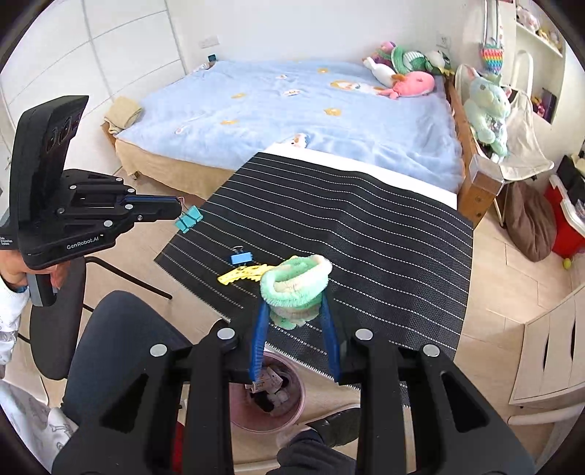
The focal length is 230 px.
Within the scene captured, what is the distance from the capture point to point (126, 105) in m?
0.975

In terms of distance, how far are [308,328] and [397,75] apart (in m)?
1.127

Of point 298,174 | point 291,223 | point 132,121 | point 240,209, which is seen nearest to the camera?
point 291,223

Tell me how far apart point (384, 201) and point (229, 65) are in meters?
1.841

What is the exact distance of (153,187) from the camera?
4.102 ft

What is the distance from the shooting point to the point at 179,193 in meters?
1.150

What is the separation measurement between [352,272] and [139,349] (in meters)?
0.323

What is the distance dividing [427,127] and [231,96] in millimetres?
917

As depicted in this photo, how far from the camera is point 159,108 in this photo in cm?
102.7

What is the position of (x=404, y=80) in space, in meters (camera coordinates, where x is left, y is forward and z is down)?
(-0.514, 0.754, -0.717)

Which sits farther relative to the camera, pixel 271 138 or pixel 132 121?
pixel 132 121

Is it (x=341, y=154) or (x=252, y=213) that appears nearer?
(x=252, y=213)

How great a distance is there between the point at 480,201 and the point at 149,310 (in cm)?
61.7

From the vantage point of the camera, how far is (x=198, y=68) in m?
1.466

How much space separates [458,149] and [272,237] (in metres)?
0.502

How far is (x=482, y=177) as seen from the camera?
0.897ft

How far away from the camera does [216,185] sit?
74.9cm

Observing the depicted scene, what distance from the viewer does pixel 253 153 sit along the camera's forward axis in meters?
0.586

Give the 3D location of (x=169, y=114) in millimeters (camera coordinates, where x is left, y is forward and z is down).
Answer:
(663, 955, -664)

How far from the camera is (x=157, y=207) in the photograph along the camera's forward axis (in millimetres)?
161

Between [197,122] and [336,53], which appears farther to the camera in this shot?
[336,53]

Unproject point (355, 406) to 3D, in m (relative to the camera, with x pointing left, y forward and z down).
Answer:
(-0.183, 0.499, 0.491)

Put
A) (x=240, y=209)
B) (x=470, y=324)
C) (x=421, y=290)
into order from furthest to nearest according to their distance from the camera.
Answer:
1. (x=470, y=324)
2. (x=240, y=209)
3. (x=421, y=290)
